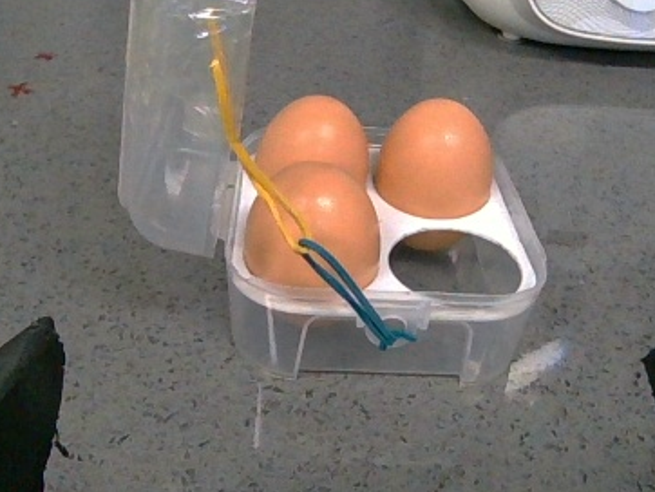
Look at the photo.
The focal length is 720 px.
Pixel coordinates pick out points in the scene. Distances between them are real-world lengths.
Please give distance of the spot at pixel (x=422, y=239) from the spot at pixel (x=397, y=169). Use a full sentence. As the crow flies, the spot at pixel (x=422, y=239) to the spot at pixel (x=397, y=169) is 2.6cm.
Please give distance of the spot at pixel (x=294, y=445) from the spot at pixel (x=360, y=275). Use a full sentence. As the crow flies, the spot at pixel (x=294, y=445) to the spot at pixel (x=360, y=275) is 5.3cm.
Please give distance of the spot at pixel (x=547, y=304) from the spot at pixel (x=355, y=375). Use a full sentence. As the crow flies, the spot at pixel (x=547, y=304) to the spot at pixel (x=355, y=375) is 8.4cm.
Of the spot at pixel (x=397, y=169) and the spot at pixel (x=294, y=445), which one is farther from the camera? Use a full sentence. In terms of distance to the camera, between the spot at pixel (x=294, y=445) and the spot at pixel (x=397, y=169) the larger belongs to the spot at pixel (x=397, y=169).
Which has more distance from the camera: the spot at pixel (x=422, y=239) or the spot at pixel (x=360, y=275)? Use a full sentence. Comparing how far the spot at pixel (x=360, y=275) and the spot at pixel (x=422, y=239) are from the camera, the farther is the spot at pixel (x=422, y=239).
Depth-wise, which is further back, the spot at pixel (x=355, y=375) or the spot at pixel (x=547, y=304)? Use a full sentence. As for the spot at pixel (x=355, y=375) and the spot at pixel (x=547, y=304), the farther away is the spot at pixel (x=547, y=304).
